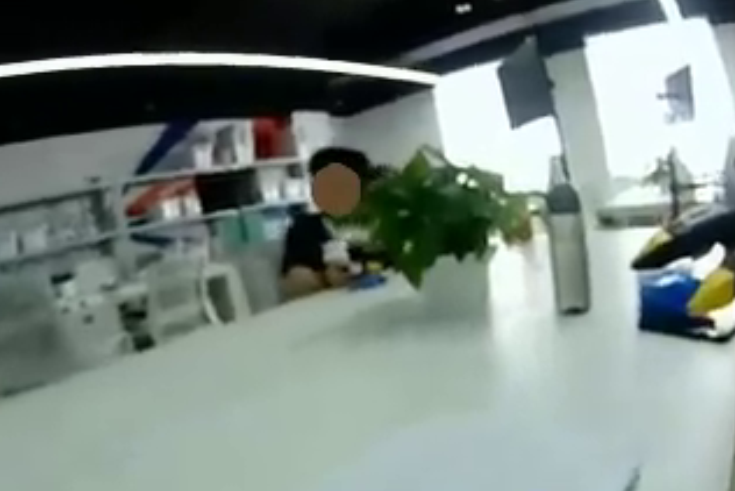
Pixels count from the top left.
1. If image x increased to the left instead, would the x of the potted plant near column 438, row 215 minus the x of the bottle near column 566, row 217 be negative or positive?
positive
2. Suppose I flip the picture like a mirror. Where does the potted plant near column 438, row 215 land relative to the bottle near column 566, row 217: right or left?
right
